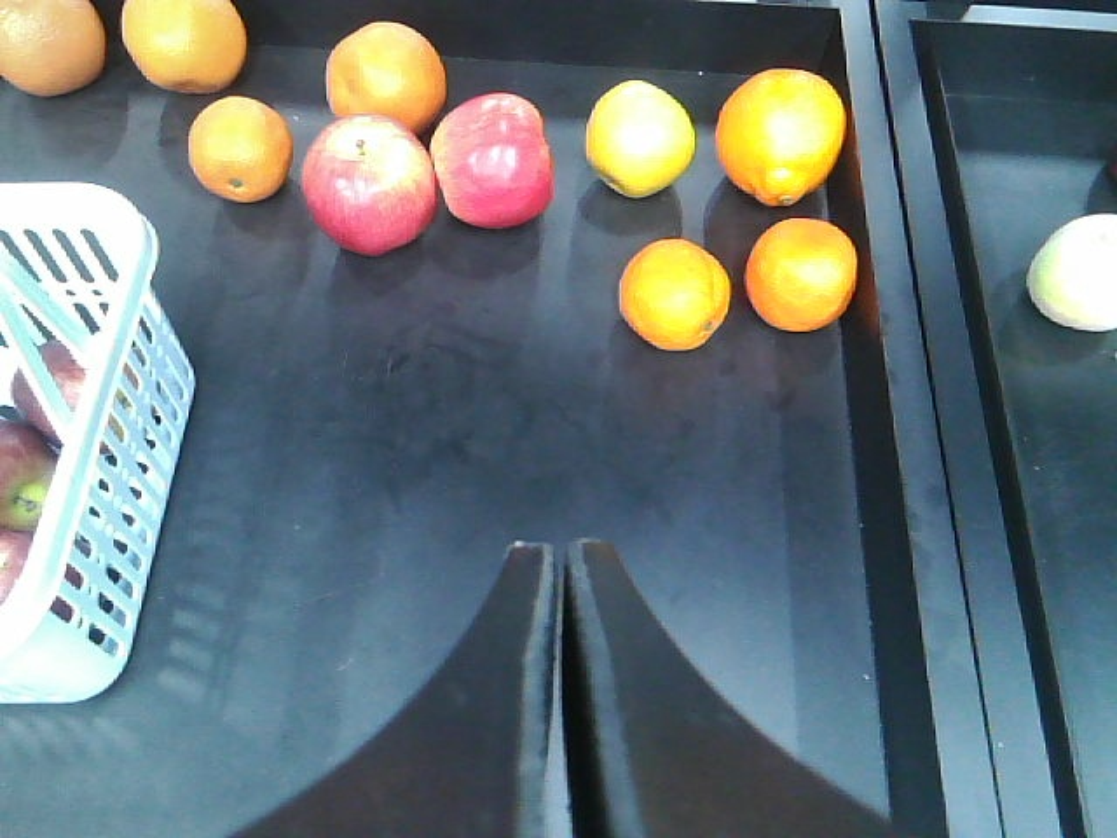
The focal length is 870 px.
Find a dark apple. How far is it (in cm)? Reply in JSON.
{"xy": [491, 149], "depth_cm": 59.4}
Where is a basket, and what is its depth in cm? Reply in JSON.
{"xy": [79, 248], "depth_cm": 50.1}
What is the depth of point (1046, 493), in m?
0.548
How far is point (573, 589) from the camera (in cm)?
10.3
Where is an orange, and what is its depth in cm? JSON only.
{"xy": [800, 269], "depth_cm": 56.1}
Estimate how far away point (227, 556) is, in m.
0.523
